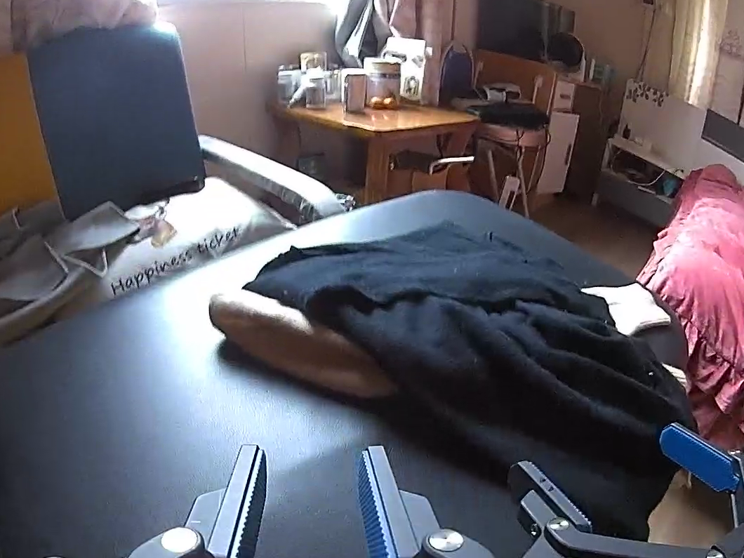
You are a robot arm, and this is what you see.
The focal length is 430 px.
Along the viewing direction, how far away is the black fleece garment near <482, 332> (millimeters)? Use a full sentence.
The estimated depth of the black fleece garment near <482, 332> from the camera is 360mm.
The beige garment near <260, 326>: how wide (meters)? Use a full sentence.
In reality, the beige garment near <260, 326> is 0.056m wide.
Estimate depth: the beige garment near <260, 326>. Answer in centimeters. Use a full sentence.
Seen from the camera, the beige garment near <260, 326> lies at a depth of 42.8cm.
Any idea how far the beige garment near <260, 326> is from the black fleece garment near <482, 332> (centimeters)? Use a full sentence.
Going straight from the beige garment near <260, 326> to the black fleece garment near <482, 332> covers 21.2cm.
